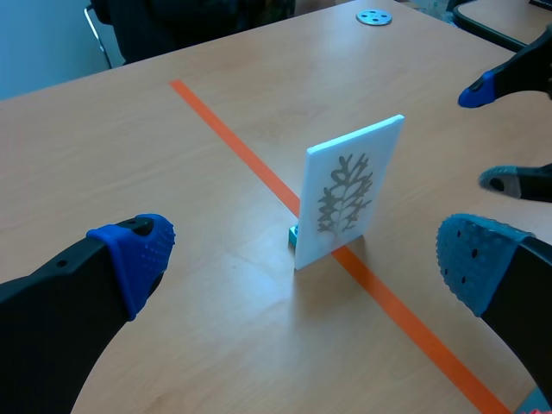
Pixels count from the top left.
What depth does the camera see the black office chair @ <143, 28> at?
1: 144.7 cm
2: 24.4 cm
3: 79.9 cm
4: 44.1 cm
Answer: 3
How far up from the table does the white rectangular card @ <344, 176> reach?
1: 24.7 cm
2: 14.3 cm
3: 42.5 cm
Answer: 2
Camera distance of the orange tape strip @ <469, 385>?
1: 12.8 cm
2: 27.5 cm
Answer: 2
